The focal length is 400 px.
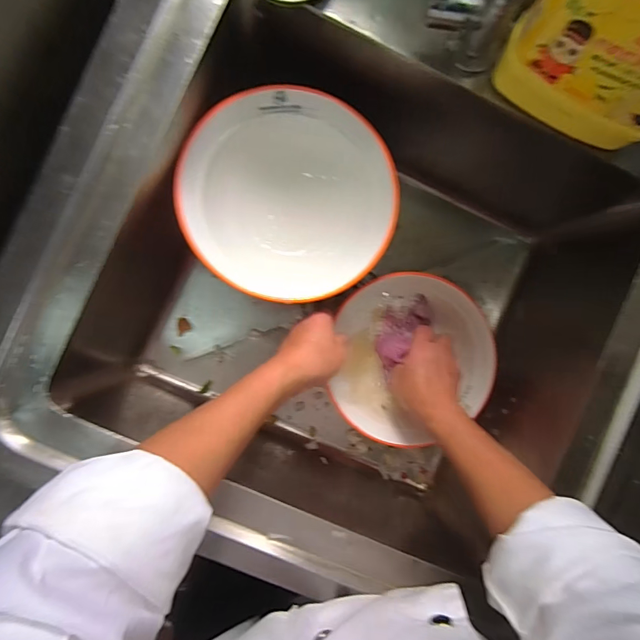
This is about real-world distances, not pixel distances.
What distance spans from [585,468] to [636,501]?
0.051m

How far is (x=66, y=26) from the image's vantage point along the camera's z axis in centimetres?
35.3

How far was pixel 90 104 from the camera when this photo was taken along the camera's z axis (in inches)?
12.96

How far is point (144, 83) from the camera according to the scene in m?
0.336

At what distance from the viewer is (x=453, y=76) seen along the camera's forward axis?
376 millimetres

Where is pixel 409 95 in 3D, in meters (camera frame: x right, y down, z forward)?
(0.122, -0.307, 0.547)

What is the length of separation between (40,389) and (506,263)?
57.1 cm

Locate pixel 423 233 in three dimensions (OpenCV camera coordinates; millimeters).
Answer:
(148, -124, 571)

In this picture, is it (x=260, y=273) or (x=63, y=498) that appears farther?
(x=260, y=273)

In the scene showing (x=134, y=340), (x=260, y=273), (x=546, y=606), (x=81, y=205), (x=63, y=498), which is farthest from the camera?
(x=134, y=340)

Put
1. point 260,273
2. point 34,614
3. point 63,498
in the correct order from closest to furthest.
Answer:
point 34,614 → point 63,498 → point 260,273

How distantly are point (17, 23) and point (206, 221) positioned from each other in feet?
0.667

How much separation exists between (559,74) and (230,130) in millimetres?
298

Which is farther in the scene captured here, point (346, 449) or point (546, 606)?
point (346, 449)

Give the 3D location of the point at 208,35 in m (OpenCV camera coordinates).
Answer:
(-0.096, -0.244, 0.342)

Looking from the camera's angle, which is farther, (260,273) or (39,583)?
(260,273)

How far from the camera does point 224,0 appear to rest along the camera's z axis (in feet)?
1.120

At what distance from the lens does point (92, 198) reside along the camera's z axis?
332 mm

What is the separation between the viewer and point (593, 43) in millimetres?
276

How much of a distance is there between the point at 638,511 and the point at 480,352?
21.0cm

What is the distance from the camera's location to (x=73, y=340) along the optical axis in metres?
0.345

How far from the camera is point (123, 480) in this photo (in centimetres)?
24.1

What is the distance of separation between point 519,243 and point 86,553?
57.8 cm
